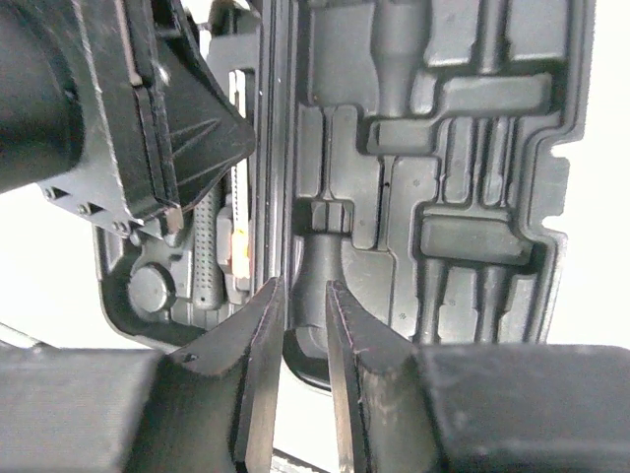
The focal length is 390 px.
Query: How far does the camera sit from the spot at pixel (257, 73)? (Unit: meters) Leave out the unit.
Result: 0.219
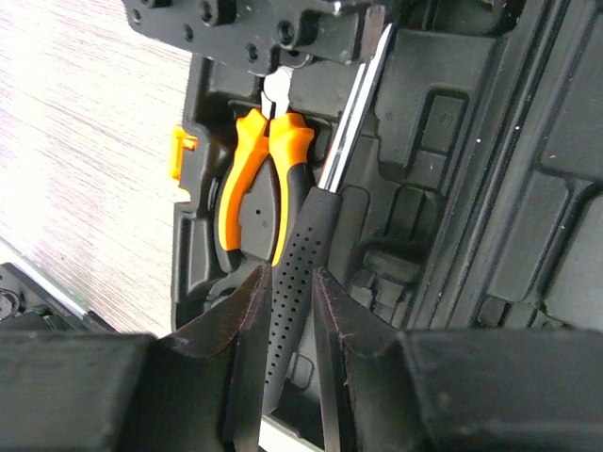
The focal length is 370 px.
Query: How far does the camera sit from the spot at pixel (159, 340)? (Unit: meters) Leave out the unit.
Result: 0.041
